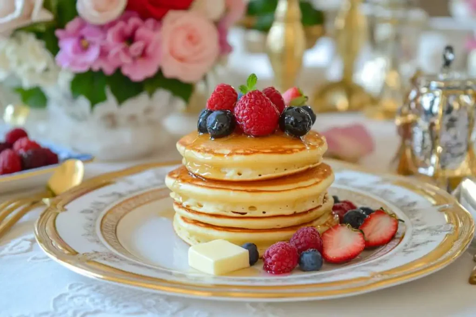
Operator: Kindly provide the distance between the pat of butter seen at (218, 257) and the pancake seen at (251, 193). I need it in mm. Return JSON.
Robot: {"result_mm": 55}
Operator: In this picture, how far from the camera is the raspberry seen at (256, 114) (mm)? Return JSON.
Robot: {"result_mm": 524}
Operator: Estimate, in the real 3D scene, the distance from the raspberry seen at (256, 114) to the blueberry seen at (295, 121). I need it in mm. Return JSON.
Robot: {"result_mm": 24}
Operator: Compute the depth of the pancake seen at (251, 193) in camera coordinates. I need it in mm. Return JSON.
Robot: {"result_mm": 518}
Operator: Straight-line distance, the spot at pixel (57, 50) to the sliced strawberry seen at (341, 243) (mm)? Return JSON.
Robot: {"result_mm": 307}
